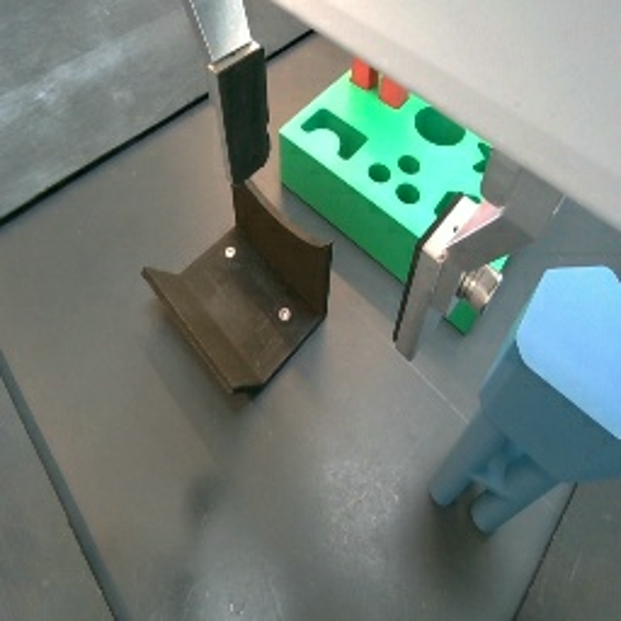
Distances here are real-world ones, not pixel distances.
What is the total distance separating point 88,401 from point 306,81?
0.397 m

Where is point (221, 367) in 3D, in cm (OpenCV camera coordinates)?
(-6.0, 3.2, 28.0)

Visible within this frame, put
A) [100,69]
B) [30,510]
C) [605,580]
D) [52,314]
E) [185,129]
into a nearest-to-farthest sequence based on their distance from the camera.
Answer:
[605,580] → [30,510] → [52,314] → [185,129] → [100,69]

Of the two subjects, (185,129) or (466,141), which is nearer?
(466,141)

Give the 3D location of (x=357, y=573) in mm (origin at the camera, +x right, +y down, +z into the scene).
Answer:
(36, 133, 252)

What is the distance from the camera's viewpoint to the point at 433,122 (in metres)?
0.416

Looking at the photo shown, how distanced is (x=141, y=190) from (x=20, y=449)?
226 millimetres

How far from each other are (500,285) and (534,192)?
31.0 cm

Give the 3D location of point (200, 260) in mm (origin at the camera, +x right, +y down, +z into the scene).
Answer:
(-98, -35, 360)

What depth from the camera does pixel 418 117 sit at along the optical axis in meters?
0.407

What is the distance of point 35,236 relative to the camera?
0.379m

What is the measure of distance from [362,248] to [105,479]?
268 mm

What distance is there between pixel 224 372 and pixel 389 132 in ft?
0.812

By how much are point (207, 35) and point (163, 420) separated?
22.8 cm

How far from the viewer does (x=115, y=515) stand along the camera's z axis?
0.265m

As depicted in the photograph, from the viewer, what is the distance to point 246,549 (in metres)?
0.258

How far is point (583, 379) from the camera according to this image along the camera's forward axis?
0.493 feet

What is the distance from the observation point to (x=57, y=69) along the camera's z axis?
50.9 cm

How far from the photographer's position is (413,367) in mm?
322

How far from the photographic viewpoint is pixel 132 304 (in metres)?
0.344

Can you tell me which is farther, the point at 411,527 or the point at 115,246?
the point at 115,246

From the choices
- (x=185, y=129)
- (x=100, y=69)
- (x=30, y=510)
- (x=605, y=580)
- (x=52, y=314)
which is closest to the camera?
(x=605, y=580)

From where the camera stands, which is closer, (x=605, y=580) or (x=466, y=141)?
(x=605, y=580)
